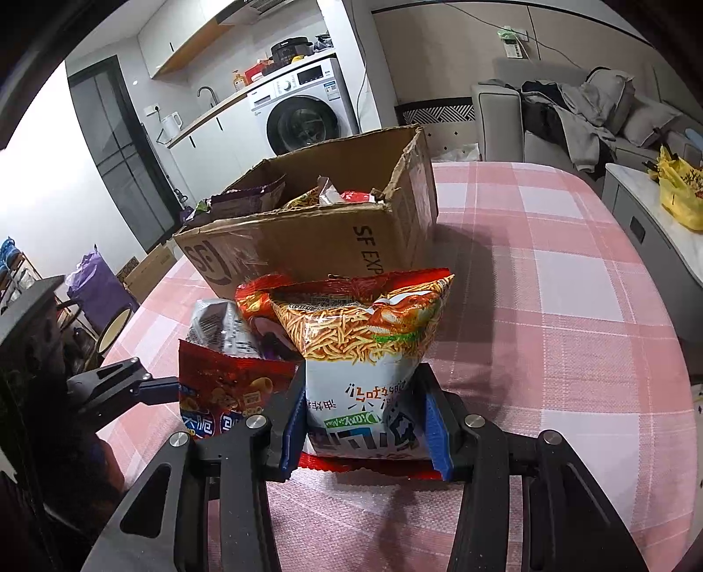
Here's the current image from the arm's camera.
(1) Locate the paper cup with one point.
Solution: No paper cup in view, so I can't say.
(2) Pick the farther one: the spot at pixel <355, 426> or the pink checked cloth located at <571, 308>.
Solution: It would be the pink checked cloth located at <571, 308>.
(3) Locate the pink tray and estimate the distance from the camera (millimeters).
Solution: No pink tray in view, so I can't say.
(4) Depth estimate for the spot at pixel <442, 282>, please.
Solution: Depth: 113 mm.
(5) The sofa located at <500, 123> from the spot at pixel <439, 330>, distance?
Solution: The distance is about 1343 mm.
